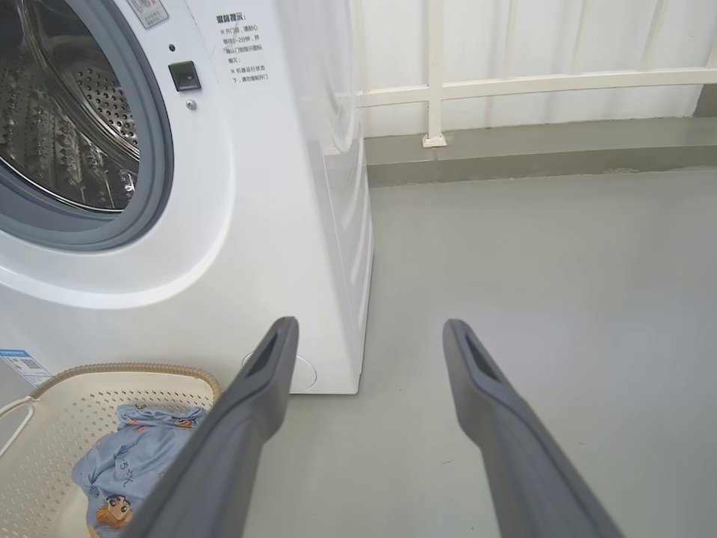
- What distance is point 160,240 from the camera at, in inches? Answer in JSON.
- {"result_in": 16.4}
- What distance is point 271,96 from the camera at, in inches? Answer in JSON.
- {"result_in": 11.4}
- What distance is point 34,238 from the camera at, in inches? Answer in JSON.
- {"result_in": 16.6}
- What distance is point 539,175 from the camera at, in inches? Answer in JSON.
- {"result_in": 41.5}
